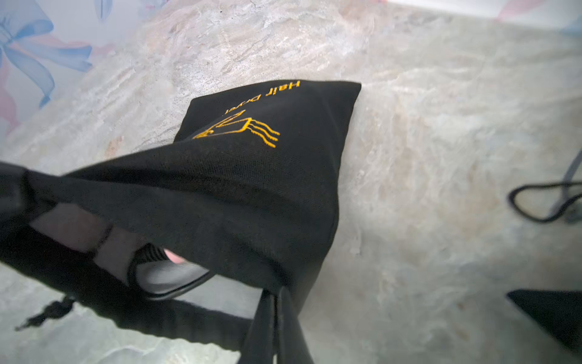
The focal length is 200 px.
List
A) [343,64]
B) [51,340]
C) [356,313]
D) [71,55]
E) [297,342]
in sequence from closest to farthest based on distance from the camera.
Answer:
[297,342] < [356,313] < [51,340] < [343,64] < [71,55]

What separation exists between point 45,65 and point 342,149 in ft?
1.78

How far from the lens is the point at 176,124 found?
0.26 metres

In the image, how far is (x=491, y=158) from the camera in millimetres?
182

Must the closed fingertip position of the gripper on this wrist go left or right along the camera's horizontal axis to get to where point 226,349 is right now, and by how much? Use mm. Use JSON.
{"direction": "left", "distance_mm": 38}

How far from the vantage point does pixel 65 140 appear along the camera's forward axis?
0.910 ft

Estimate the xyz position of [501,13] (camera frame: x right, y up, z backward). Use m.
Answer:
(0.275, 0.193, -0.252)

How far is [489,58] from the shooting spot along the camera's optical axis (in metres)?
0.23

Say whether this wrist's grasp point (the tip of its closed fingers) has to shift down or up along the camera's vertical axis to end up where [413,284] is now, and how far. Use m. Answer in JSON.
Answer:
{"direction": "down", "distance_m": 0.020}

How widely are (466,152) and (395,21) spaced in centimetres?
19.7

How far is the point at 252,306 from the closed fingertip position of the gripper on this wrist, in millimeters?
67

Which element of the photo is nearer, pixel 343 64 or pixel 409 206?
pixel 409 206

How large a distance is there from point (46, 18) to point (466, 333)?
2.200 feet

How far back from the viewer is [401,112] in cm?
21.5

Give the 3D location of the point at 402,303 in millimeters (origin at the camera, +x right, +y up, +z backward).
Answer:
(90, -81, -147)

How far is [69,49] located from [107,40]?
2.60 inches

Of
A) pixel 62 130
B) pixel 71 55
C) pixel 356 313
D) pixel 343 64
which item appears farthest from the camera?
pixel 71 55

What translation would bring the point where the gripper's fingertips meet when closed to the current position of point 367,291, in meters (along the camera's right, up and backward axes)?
(0.066, -0.026, -0.057)

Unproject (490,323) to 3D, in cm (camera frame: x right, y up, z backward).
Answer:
(14.2, -8.8, -13.6)

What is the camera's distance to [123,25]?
0.42 meters

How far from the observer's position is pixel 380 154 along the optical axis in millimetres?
198

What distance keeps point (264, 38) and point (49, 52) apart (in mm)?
398

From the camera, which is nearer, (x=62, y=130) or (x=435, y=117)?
(x=435, y=117)

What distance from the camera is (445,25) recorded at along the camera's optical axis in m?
0.26

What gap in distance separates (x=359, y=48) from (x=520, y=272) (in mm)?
259

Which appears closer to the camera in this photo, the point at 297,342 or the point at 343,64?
the point at 297,342

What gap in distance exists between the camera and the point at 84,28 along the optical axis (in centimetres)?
38.4
